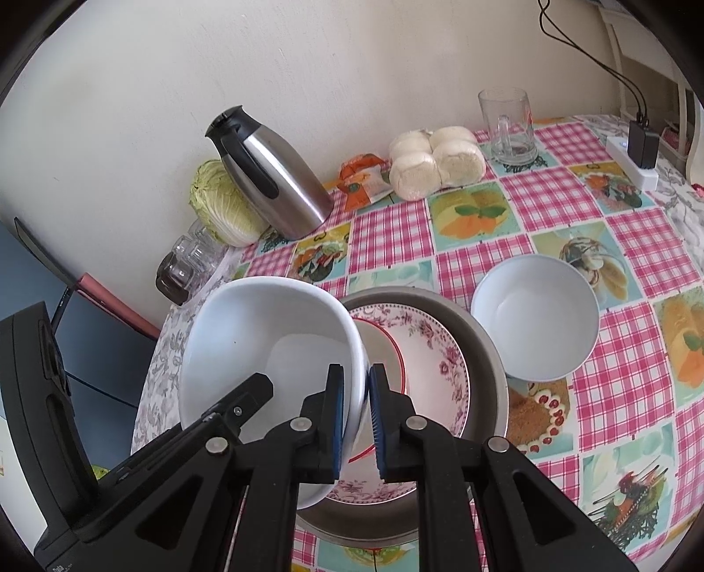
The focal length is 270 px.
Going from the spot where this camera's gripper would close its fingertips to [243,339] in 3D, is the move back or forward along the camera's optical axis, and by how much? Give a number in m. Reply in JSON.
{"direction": "forward", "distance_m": 0.034}

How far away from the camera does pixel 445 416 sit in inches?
7.34

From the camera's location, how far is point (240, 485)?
0.062m

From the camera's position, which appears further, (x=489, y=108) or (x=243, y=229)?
(x=243, y=229)

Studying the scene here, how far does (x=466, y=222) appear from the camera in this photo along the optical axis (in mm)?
318

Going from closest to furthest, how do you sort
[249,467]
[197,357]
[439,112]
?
[249,467] → [197,357] → [439,112]

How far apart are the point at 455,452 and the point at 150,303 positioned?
155.9 centimetres

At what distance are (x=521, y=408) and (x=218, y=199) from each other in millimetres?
568

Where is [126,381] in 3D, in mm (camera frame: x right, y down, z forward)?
(-1215, 428, 1039)

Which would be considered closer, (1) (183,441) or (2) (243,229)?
(1) (183,441)

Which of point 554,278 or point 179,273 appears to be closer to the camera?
point 554,278

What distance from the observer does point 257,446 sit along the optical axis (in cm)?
7.1

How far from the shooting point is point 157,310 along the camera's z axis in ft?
4.006

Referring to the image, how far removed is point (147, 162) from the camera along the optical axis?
518mm

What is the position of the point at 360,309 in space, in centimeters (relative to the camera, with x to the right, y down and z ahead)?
(1.0, 0.7, 26.5)

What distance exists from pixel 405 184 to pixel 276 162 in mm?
209

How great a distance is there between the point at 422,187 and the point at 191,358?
36.4 cm

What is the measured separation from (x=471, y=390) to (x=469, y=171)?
307 millimetres

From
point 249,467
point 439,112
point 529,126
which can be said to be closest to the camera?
point 249,467

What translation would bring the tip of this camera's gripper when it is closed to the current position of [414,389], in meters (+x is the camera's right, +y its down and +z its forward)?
(0.053, 0.038, 0.089)

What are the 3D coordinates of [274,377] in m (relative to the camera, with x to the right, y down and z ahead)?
(-0.051, 0.050, 0.171)

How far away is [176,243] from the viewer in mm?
670

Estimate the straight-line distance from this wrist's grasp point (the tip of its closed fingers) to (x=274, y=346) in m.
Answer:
0.072

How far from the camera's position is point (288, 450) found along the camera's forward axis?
0.217ft

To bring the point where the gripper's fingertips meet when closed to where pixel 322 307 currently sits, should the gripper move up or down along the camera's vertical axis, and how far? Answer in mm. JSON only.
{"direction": "up", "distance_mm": 34}

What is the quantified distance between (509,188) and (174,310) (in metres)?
0.835

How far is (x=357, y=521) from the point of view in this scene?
161 mm
